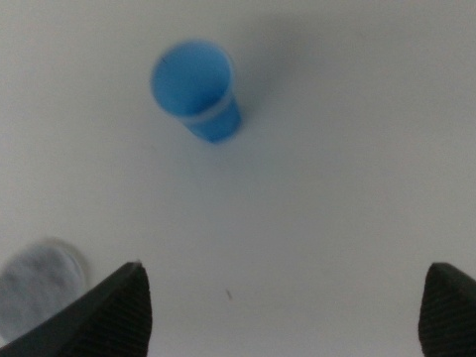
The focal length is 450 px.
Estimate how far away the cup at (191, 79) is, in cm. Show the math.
Real size ≈ 8.2 cm
Endpoints: (186, 42), (201, 138)
Apparent size = √((201 − 186)² + (138 − 42)²) = 97 px
Depth = focal length × real size / apparent size = 450 × 8.2 / 97 = 38.0 cm
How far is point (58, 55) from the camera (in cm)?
48.1
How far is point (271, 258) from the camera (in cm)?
38.1
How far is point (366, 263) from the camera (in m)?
0.37
